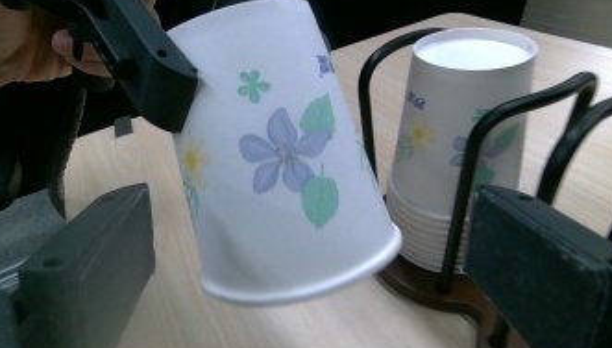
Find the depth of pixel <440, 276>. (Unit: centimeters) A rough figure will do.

It's 23 cm away.

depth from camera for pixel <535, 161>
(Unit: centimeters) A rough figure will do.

The camera is 34 cm from pixel <535, 161>.

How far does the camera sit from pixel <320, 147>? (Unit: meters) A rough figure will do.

Estimated at 0.11 m.

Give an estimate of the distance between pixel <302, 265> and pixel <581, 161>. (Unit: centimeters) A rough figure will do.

That's roughly 31 cm.

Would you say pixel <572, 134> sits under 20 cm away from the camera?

yes

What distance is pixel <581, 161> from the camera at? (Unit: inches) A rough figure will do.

Close to 13 in.

